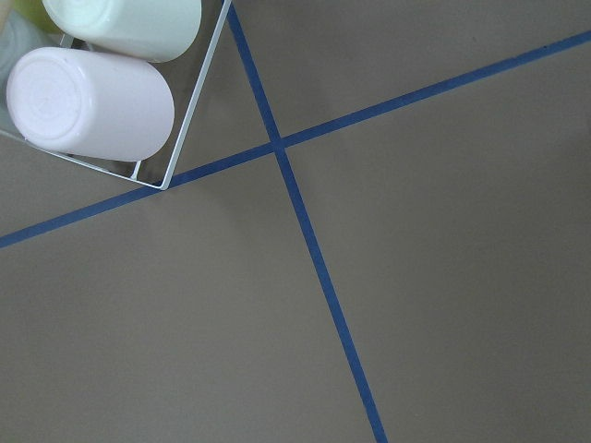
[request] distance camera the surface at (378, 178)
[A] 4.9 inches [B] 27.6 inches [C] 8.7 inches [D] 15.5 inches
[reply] [D]
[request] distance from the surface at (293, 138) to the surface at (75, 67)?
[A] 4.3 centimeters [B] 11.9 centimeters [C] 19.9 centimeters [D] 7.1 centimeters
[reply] [C]
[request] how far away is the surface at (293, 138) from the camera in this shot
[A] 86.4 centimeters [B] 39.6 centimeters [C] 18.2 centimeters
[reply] [B]
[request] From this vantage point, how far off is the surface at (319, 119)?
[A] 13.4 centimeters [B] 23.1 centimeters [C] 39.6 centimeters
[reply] [C]
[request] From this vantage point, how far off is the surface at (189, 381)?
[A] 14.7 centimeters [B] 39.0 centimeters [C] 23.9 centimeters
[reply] [B]
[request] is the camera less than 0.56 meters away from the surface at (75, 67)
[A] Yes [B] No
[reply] [A]
